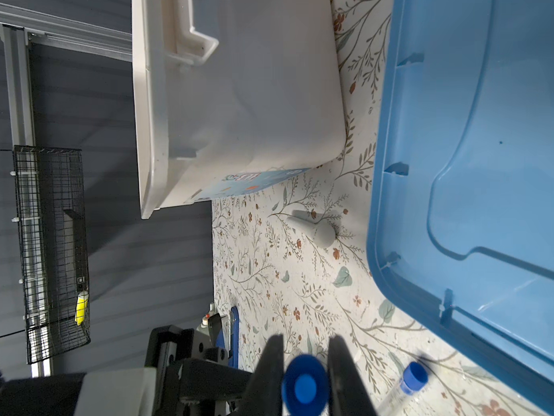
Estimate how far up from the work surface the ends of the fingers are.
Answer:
13.4 centimetres
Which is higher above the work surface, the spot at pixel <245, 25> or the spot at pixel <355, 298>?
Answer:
the spot at pixel <245, 25>
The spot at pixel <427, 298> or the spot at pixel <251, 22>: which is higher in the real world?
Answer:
the spot at pixel <251, 22>
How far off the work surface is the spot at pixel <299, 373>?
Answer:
14.3 centimetres
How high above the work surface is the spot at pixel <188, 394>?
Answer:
16.0 centimetres
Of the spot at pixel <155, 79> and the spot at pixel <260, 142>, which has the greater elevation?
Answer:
the spot at pixel <155, 79>
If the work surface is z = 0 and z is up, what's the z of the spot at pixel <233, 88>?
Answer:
11.9 centimetres
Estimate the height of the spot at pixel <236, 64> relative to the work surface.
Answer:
11.6 centimetres
